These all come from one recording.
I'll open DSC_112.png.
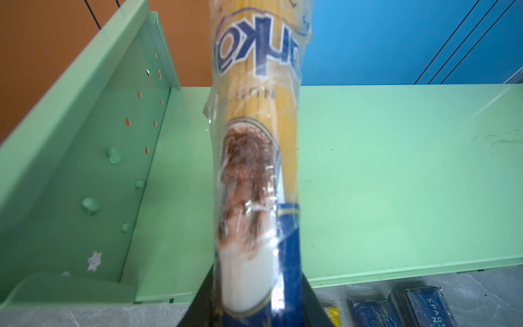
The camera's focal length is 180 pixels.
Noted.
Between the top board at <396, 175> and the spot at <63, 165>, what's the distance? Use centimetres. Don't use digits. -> Twenty-two centimetres.
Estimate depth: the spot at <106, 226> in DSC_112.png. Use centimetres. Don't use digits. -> Ten centimetres.
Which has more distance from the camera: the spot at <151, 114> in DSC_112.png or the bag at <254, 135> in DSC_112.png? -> The spot at <151, 114> in DSC_112.png.
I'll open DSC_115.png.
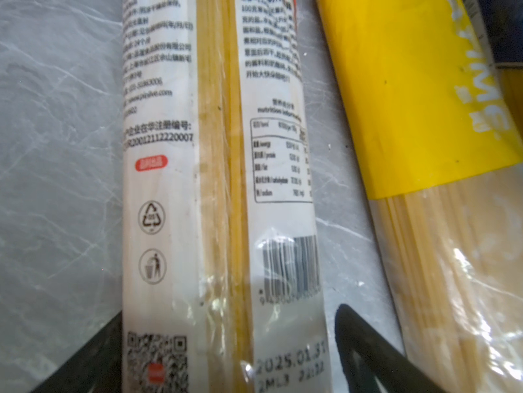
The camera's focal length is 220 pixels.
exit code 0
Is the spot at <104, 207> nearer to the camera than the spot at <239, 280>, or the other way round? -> The spot at <239, 280>.
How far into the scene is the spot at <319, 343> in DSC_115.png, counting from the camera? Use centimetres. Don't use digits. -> Eight centimetres.
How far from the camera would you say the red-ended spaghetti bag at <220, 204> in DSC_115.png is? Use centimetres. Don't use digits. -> Eight centimetres.
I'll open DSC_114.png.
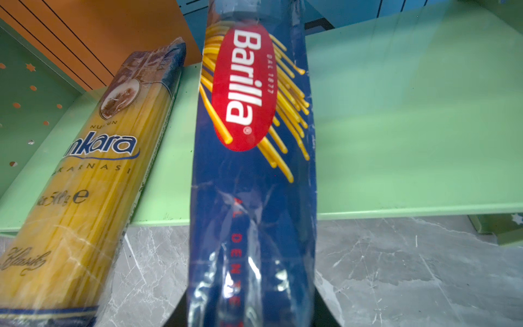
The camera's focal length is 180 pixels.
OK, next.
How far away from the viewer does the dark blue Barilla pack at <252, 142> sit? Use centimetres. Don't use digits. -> Eight centimetres.
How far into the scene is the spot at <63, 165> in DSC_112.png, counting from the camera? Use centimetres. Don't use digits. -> Eight centimetres.
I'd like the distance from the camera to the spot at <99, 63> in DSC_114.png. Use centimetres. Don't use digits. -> Thirty-seven centimetres.
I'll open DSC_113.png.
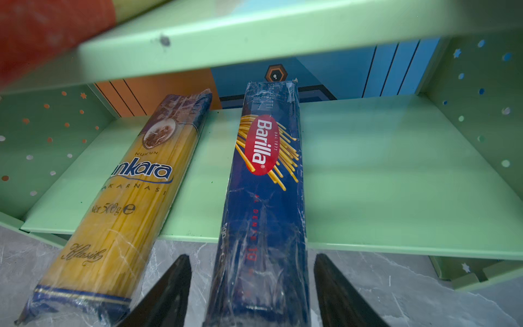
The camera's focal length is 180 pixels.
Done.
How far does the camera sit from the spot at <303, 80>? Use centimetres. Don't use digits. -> Thirty-nine centimetres.
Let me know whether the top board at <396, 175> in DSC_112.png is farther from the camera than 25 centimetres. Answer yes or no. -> No.
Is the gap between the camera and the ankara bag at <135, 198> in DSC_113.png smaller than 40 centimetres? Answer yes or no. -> Yes.
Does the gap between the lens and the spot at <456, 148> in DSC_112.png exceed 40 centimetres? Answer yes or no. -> No.
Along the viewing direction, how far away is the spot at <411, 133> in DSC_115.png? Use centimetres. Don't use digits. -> Eleven centimetres.
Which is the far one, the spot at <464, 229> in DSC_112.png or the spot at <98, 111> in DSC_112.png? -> The spot at <464, 229> in DSC_112.png.
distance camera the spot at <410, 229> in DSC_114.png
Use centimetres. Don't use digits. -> Twenty centimetres.
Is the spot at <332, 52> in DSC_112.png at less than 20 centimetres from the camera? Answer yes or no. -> No.
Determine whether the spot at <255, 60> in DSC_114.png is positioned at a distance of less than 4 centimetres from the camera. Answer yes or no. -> No.
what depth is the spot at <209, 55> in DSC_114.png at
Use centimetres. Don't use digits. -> Nine centimetres.
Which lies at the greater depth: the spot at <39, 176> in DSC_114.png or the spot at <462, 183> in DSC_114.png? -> The spot at <39, 176> in DSC_114.png.
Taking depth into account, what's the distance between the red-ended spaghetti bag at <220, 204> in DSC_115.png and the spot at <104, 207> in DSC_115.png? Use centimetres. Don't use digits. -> Six centimetres.
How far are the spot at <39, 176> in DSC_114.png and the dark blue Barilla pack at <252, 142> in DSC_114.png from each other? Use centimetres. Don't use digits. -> Twenty-eight centimetres.
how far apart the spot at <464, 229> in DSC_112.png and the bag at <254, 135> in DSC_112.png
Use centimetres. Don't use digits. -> Nineteen centimetres.
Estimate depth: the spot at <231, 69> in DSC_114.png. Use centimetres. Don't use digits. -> Nine centimetres.
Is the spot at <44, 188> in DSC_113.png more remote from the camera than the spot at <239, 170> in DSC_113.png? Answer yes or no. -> Yes.
